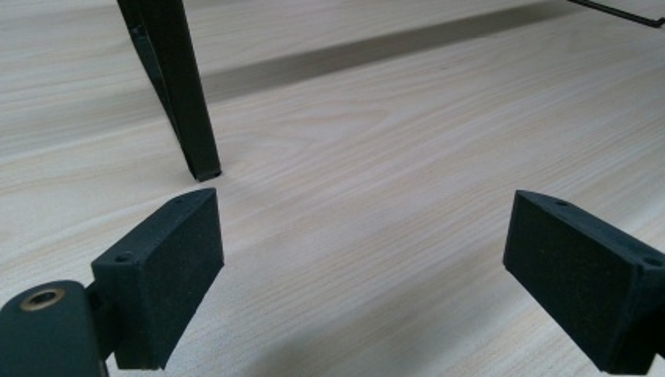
Query: Which one's nearer, pixel (x=604, y=338) or pixel (x=218, y=329)?
Result: pixel (x=604, y=338)
Query: Tell me the distance from the viewpoint to pixel (x=145, y=211).
Result: about 12.4 cm
Query: Quick one: pixel (x=432, y=164) or pixel (x=331, y=234), which is farther out from the camera?
Result: pixel (x=432, y=164)
Query: Estimate the distance that separates pixel (x=145, y=211) and pixel (x=604, y=338).
Result: about 13.5 cm
Query: Compute the depth of pixel (x=218, y=69) in camera coordinates.
Result: about 20.2 cm
